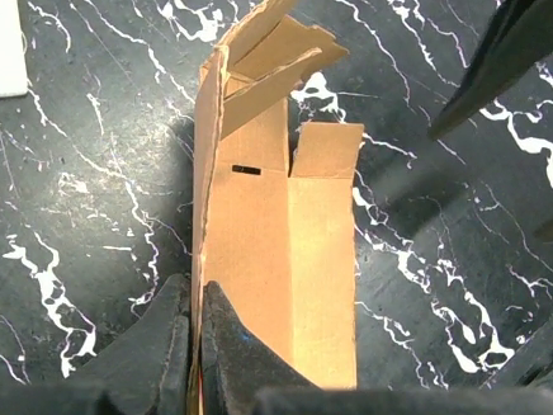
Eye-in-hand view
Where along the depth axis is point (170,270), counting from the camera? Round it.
14 inches.
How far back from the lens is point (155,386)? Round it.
3 inches.
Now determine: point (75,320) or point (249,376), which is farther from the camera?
Point (75,320).
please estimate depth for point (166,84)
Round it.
14 inches.
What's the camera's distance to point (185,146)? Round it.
14 inches.
